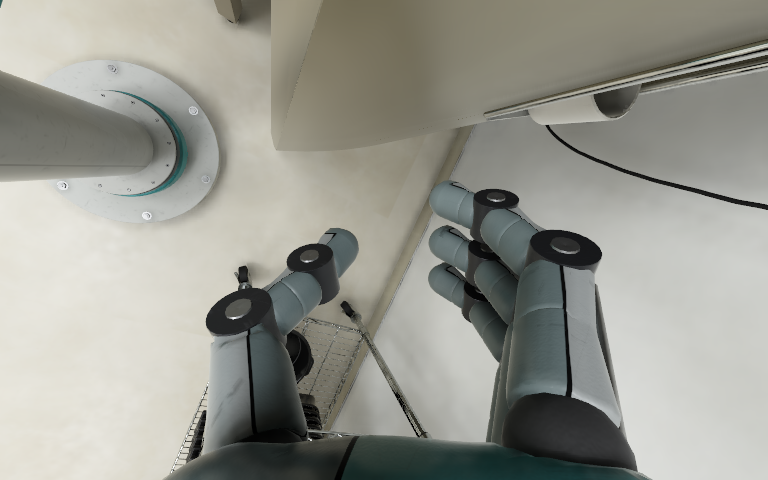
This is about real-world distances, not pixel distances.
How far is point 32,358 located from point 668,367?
171.7cm

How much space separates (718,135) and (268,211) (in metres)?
1.214

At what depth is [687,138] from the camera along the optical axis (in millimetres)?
580

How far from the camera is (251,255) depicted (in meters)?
1.147

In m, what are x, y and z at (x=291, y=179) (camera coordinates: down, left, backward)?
(-0.233, 0.356, -1.136)

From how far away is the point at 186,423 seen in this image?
1204 millimetres

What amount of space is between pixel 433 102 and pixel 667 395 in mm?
592

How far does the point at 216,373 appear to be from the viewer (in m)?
0.069

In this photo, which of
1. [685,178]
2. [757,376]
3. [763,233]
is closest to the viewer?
[757,376]

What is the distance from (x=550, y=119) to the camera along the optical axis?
350 mm

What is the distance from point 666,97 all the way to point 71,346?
6.072ft

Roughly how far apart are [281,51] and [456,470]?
265mm

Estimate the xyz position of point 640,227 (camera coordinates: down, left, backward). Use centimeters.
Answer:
(-2.5, -51.6, -59.3)

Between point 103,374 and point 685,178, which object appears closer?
point 685,178

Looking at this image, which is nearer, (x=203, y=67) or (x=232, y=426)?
(x=232, y=426)

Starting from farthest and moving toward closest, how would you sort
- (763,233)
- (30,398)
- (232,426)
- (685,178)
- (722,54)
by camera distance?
(30,398)
(685,178)
(763,233)
(722,54)
(232,426)

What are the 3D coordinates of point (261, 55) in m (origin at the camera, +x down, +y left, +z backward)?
(-0.634, 0.421, -1.013)

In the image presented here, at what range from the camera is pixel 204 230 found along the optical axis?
1.071 metres

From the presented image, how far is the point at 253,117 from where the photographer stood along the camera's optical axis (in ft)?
3.431

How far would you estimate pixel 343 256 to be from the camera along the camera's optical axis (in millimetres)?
111

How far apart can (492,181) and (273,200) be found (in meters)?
0.810

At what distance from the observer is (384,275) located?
4.499ft
